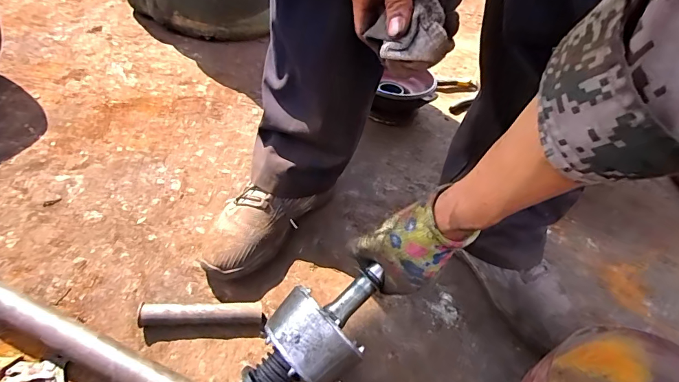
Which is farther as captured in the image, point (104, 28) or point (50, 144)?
point (104, 28)

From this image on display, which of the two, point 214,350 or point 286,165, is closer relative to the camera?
point 214,350

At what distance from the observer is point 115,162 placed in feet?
2.166

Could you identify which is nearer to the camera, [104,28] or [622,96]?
[622,96]

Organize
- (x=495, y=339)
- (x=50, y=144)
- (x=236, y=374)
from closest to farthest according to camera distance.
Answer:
(x=236, y=374), (x=495, y=339), (x=50, y=144)

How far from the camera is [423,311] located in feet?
1.784

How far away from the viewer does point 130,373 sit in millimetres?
395

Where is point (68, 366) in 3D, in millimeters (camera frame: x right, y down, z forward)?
(-306, 198, 422)

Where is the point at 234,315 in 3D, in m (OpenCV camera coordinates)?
(-0.132, 0.155, 0.481)

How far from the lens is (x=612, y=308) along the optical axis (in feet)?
1.960

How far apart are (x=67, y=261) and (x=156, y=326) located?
17.5 centimetres

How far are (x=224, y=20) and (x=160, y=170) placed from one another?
45.9 centimetres

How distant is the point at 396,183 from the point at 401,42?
37.0 centimetres

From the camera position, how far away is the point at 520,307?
0.536 m

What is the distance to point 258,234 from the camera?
20.72 inches

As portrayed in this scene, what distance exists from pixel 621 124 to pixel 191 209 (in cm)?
54.6

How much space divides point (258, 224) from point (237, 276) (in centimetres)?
7.7

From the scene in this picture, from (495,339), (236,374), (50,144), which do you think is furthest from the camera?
(50,144)

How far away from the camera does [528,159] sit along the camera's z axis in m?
0.301

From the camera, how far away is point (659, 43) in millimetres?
219

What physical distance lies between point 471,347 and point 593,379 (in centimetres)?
13.3

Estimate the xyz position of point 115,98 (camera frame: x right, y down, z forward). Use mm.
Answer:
(-461, -190, 779)

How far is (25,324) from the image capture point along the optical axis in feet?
1.397
